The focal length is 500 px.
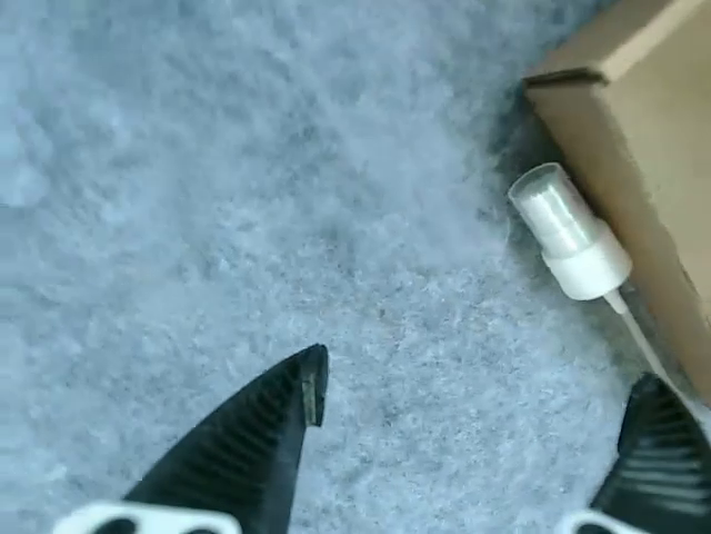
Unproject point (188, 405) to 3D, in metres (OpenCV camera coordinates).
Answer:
(-0.061, 0.047, 0.171)

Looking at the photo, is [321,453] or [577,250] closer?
[577,250]

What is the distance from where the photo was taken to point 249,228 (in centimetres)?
15.6

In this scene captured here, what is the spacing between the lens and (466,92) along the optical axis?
0.154 meters

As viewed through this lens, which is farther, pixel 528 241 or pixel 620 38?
pixel 528 241

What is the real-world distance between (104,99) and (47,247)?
0.047 m

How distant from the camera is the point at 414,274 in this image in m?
0.170

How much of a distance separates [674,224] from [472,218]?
58 mm

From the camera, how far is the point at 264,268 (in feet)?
0.526

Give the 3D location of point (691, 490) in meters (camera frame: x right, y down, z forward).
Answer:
(0.052, 0.036, 0.080)

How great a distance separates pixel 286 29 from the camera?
0.463ft

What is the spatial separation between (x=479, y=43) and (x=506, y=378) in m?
0.117

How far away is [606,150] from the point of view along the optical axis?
0.446ft

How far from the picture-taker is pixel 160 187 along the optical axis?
148 mm

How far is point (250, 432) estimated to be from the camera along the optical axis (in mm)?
95

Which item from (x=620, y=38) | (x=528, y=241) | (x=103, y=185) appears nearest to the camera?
(x=620, y=38)

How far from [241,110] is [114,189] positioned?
0.043 m
